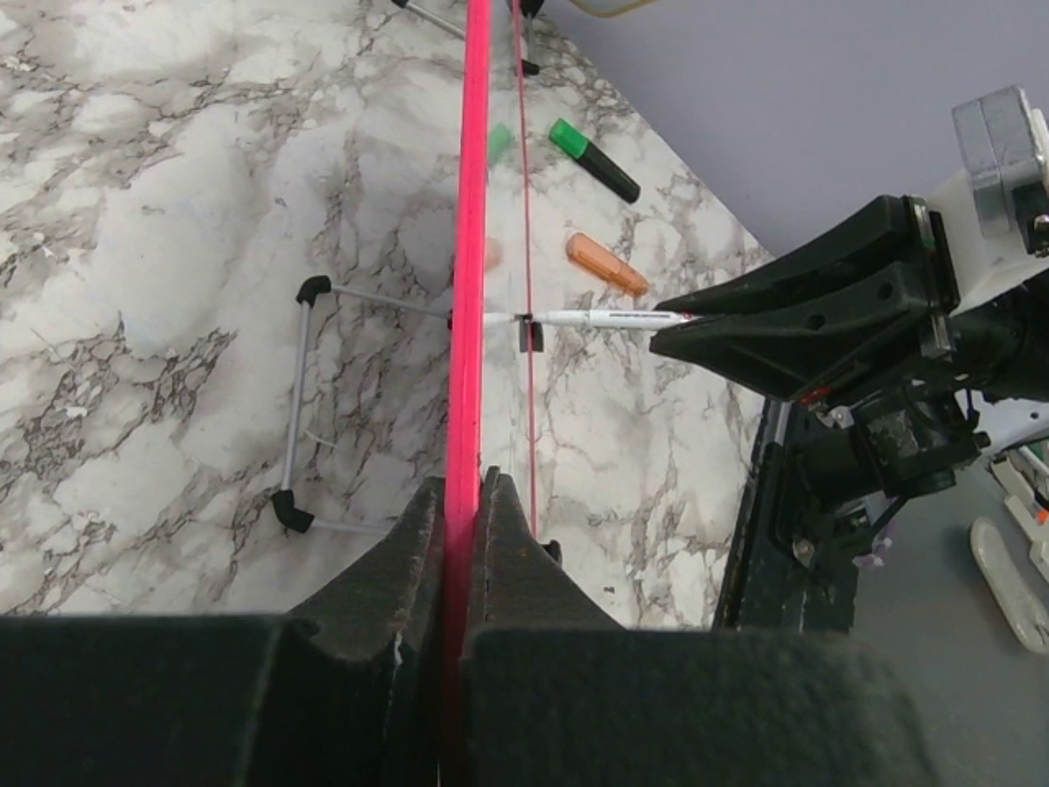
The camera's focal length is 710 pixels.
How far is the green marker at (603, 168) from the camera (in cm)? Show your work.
Actual size ~ 10.3 cm
Edge pixels: (554, 127), (636, 197)
Apparent size = sqrt((636 - 554)**2 + (197 - 127)**2) = 108 px
Distance = focal length * actual size / apparent size = 710 * 10.3 / 108 = 67.7 cm
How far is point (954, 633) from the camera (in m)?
0.706
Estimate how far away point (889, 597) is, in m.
0.661
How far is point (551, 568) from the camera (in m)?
0.094
